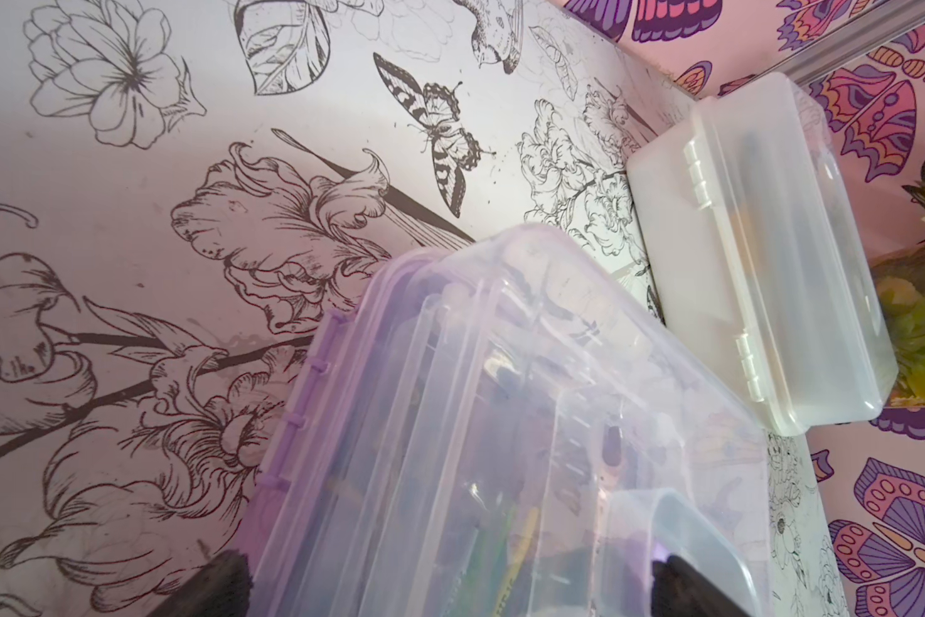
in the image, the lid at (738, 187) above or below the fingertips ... Above
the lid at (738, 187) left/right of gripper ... Right
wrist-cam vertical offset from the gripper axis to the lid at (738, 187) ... 4 centimeters up
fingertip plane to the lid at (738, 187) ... 29 centimeters
